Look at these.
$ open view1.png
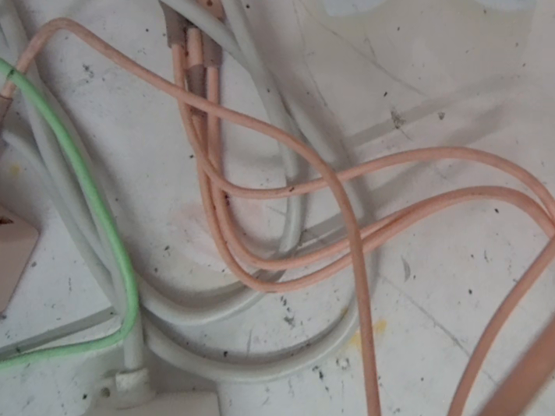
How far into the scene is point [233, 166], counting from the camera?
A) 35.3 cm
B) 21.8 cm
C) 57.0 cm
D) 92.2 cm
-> B) 21.8 cm
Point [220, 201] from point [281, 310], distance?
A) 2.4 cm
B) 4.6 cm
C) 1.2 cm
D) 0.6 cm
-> B) 4.6 cm
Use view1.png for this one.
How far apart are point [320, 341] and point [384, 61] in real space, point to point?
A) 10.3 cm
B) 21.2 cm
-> A) 10.3 cm
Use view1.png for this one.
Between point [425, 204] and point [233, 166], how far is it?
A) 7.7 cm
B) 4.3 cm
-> A) 7.7 cm
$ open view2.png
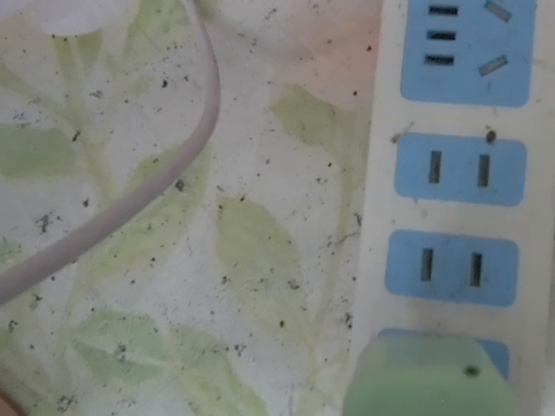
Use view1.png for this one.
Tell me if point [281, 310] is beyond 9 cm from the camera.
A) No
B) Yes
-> B) Yes
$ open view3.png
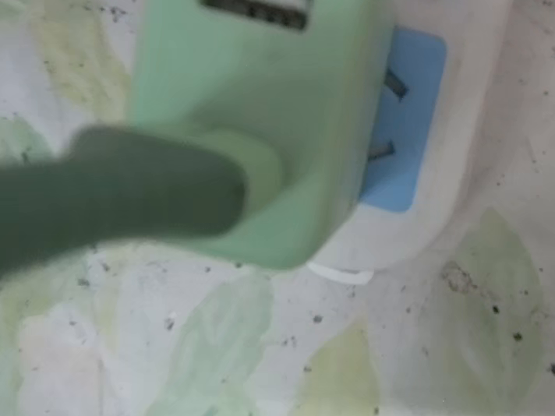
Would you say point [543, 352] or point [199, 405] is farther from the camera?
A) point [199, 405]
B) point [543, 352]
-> A) point [199, 405]
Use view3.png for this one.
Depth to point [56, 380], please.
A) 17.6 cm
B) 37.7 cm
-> A) 17.6 cm
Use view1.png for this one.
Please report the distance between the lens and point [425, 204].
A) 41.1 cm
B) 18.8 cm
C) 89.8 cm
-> B) 18.8 cm
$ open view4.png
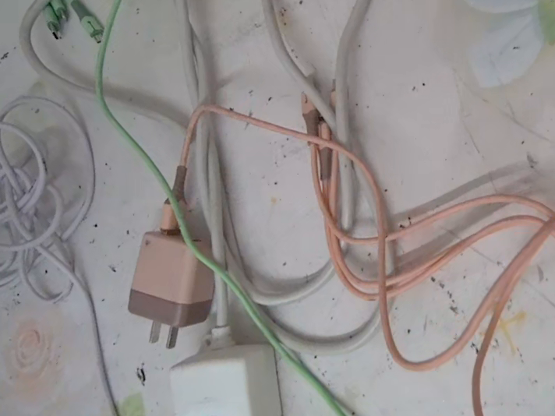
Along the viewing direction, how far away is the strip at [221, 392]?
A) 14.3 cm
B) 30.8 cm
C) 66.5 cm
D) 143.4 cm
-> B) 30.8 cm
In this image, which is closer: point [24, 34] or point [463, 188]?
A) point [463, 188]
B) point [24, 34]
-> A) point [463, 188]
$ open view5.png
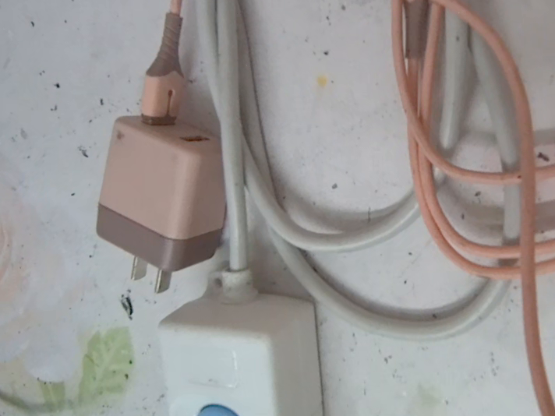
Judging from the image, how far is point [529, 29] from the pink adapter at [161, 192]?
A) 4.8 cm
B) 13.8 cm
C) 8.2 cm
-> B) 13.8 cm
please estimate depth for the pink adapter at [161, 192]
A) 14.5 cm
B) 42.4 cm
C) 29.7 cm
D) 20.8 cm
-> D) 20.8 cm
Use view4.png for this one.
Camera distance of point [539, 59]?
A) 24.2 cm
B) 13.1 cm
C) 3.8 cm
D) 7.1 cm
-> A) 24.2 cm
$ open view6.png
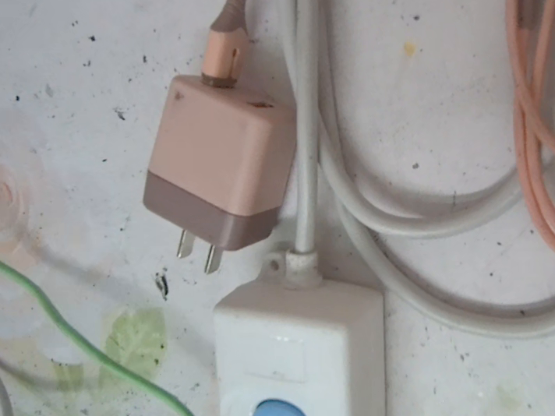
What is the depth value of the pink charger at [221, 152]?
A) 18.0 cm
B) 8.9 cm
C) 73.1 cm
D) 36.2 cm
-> A) 18.0 cm
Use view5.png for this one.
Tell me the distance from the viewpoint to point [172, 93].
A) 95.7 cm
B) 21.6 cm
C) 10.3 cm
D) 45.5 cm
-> B) 21.6 cm
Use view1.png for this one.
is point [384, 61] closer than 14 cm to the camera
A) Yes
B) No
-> B) No
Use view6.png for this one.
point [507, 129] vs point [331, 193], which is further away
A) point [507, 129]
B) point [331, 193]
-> B) point [331, 193]
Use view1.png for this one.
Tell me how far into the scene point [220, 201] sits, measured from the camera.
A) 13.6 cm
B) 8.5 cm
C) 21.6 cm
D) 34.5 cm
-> C) 21.6 cm
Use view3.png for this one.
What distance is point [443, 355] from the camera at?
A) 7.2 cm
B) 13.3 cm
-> B) 13.3 cm
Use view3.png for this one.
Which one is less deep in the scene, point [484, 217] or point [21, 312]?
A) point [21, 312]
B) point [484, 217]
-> B) point [484, 217]
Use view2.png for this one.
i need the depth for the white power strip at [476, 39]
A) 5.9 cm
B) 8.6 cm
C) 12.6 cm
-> C) 12.6 cm
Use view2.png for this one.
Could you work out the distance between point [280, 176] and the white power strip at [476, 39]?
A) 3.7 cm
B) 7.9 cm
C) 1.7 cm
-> B) 7.9 cm
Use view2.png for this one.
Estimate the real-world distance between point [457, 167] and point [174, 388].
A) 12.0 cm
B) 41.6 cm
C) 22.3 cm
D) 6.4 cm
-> A) 12.0 cm
